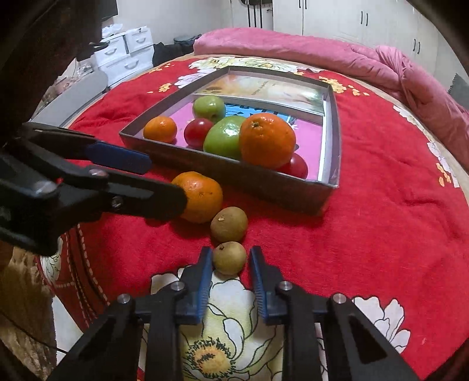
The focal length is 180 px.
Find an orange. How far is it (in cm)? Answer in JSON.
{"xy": [267, 139], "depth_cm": 10.3}
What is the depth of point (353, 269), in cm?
10.1
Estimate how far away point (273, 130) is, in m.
0.102
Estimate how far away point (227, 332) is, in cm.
9.0
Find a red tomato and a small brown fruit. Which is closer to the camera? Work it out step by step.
Red tomato: at (196, 131), depth ~ 16.2 cm
Small brown fruit: at (228, 254), depth ~ 11.0 cm
Compare the depths: 11.0 < 16.2
Answer: small brown fruit
